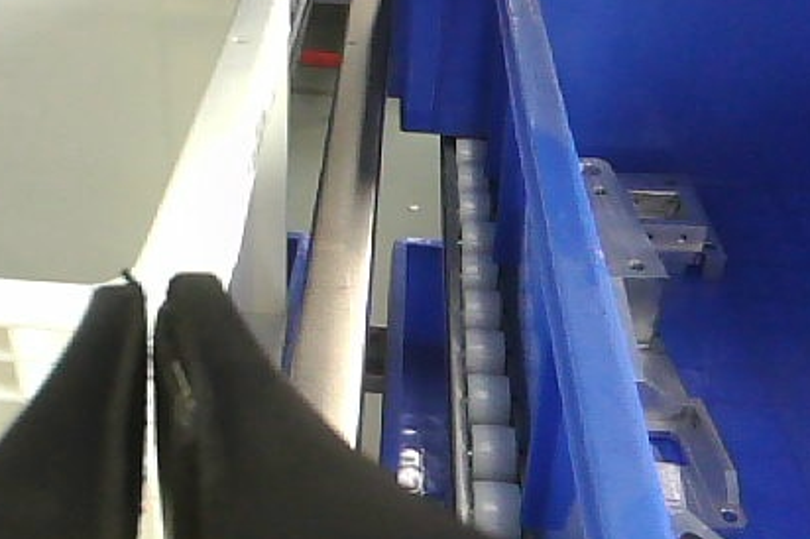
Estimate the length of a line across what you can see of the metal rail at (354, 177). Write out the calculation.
True size: about 3.7 cm
Opposite edges: (322, 175), (378, 180)
Apparent size = sqrt((378 - 322)^2 + (180 - 175)^2) = 56 px
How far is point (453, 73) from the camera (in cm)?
67.9
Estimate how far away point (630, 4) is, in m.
0.599
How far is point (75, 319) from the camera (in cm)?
22.4
